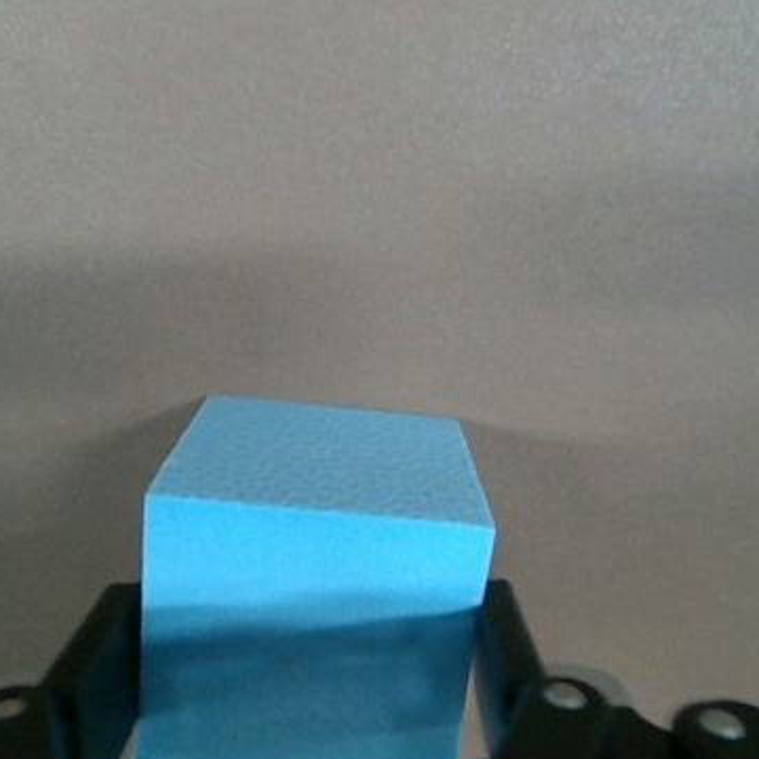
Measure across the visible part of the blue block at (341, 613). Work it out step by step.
Real size ≈ 5.5 cm
Edge pixels: (145, 599), (473, 623)
Apparent size = √((473 - 145)² + (623 - 599)²) = 329 px
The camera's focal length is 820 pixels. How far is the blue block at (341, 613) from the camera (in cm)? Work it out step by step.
Depth = focal length × real size / apparent size = 820 × 5.5 / 329 = 13.7 cm
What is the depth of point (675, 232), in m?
0.177
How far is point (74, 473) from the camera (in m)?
0.189
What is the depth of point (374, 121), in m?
0.173
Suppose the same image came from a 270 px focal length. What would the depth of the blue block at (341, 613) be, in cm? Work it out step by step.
Depth = focal length × real size / apparent size = 270 × 5.5 / 329 = 4.5 cm
